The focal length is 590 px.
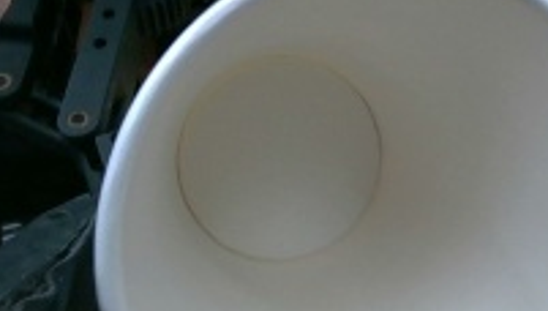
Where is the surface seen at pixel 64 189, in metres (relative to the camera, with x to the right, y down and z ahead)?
(-0.109, 0.018, 0.324)

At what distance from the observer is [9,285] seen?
64 mm

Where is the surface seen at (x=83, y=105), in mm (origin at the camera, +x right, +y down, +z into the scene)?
(-45, -12, 149)

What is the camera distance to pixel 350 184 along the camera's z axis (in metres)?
0.12

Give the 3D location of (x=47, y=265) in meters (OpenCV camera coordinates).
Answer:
(-0.025, 0.012, 0.068)

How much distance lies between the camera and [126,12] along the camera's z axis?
166mm

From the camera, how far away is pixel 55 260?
0.07 m

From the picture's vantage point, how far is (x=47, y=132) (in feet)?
0.50

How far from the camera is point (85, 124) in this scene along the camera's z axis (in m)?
0.15

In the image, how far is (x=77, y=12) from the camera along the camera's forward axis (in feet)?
0.58

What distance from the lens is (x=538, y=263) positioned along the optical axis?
0.09 meters

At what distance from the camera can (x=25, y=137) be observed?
0.511 feet
